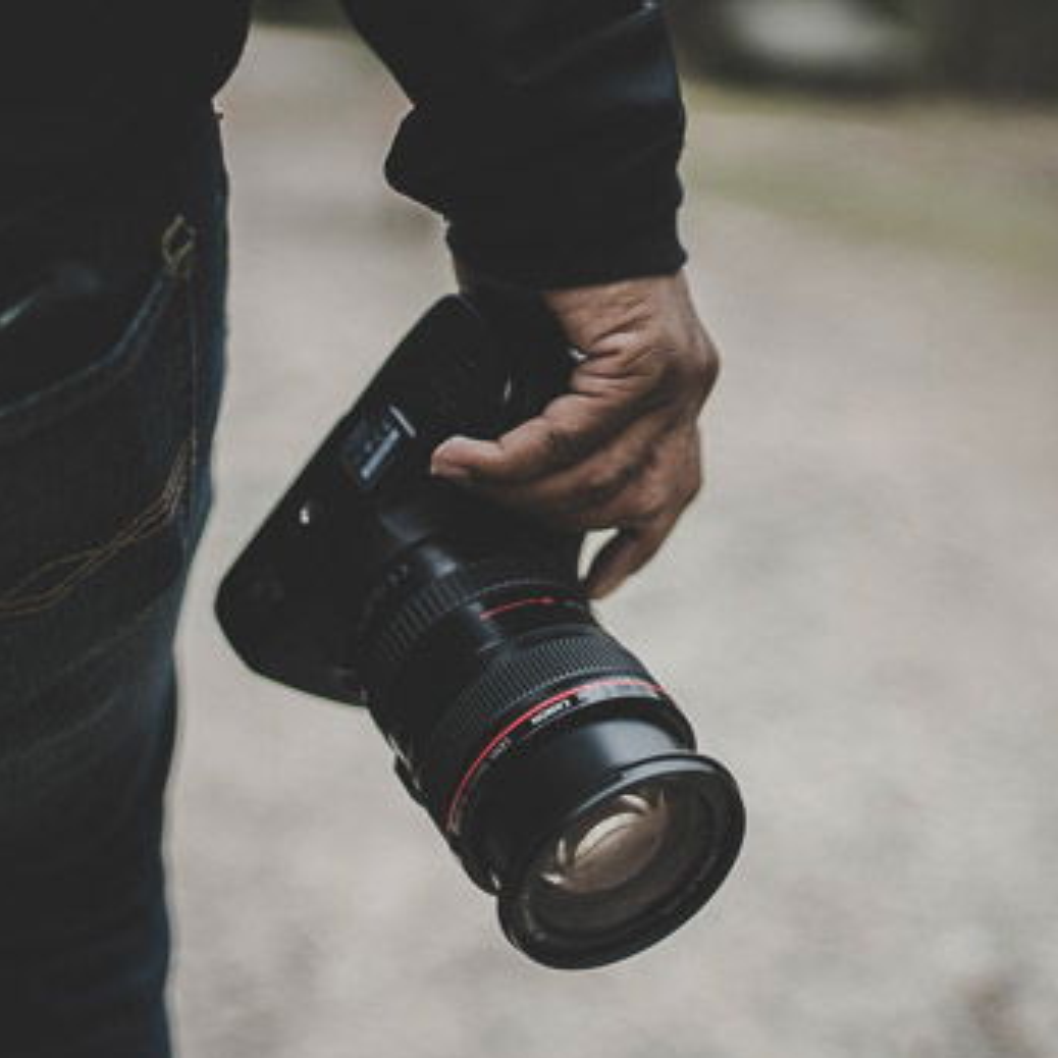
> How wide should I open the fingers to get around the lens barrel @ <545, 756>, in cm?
8.7 cm.
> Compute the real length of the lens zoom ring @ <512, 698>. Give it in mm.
77 mm.
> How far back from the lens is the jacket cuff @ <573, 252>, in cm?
68.9 cm.
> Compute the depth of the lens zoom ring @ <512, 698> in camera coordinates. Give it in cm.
69.7 cm.
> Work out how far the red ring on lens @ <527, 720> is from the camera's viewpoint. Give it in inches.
27.2 in.
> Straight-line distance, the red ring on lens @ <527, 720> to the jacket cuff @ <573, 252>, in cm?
15.3 cm.
